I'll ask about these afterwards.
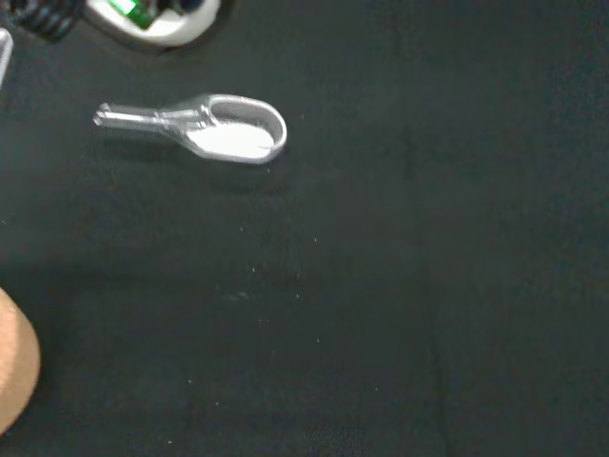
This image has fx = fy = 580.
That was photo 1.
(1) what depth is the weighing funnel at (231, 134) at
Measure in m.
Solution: Around 0.339 metres
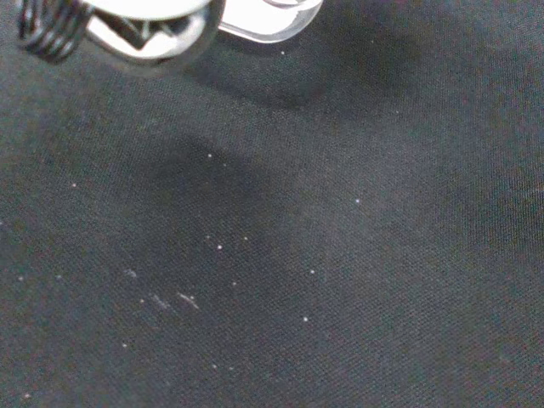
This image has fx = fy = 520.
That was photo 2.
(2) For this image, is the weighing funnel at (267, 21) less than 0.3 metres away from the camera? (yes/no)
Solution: Yes
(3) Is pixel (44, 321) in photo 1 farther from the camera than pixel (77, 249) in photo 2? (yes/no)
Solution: Yes
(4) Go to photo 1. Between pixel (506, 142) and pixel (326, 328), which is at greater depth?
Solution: Pixel (506, 142)
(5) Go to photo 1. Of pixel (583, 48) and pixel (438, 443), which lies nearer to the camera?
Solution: Pixel (438, 443)
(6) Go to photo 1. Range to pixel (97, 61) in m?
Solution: Around 0.358 metres
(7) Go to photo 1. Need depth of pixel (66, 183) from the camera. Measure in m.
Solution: Around 0.314 metres
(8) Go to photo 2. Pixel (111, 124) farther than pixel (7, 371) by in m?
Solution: Around 0.028 metres
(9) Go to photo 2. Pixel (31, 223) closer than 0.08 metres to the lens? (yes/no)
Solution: No
